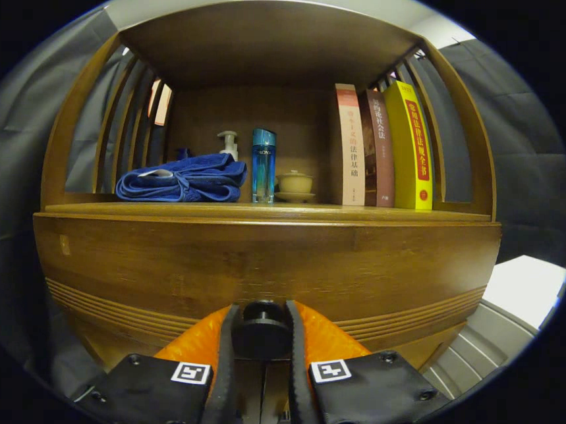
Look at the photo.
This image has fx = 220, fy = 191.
Operator: Estimate the camera's range to the knob seen at 261,333.
Robot: 11.2 cm
Operator: For this image, is point 321,303 less than 40 cm away from the camera? Reply YES or NO.
Robot: YES
Operator: camera to point 227,303 distance pls
Robot: 15.2 cm
Operator: Quick one: depth of point 376,365?
Robot: 6.1 cm
Operator: Is point 360,135 more distant from the camera than 50 cm? Reply YES or NO.
Robot: NO
Operator: Checking: how far is point 107,231 from my camera right now?
Robot: 13.9 cm
